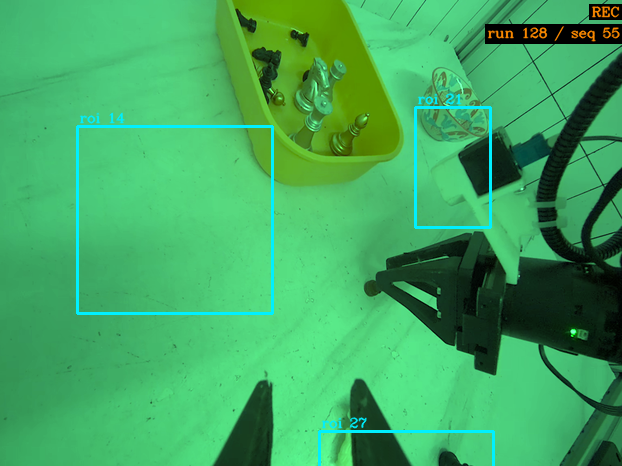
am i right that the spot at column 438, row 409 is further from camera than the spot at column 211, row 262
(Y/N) Y
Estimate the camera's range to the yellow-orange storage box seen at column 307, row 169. roughly 246 mm
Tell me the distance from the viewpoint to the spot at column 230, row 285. roughly 221 mm
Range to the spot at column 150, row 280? roughly 195 mm
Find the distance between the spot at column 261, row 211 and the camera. roughly 258 mm
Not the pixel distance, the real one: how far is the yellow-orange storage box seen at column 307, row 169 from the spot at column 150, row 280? roughly 150 mm
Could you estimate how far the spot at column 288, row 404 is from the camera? roughly 212 mm
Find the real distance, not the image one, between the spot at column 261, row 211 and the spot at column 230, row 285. roughly 72 mm
